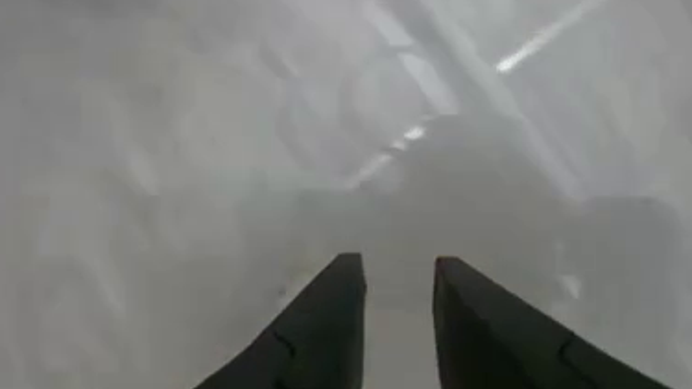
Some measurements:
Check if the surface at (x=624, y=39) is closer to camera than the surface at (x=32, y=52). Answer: yes
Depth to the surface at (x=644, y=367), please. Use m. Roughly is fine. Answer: approx. 0.16 m
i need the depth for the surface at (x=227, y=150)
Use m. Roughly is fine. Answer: approx. 0.18 m
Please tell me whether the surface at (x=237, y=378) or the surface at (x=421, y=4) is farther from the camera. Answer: the surface at (x=421, y=4)
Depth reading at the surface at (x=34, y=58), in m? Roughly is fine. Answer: approx. 0.19 m
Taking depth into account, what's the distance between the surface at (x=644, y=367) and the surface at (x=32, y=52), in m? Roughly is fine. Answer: approx. 0.20 m
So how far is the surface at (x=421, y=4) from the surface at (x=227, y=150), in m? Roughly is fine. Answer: approx. 0.07 m
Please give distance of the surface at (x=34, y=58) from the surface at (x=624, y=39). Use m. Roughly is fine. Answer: approx. 0.17 m
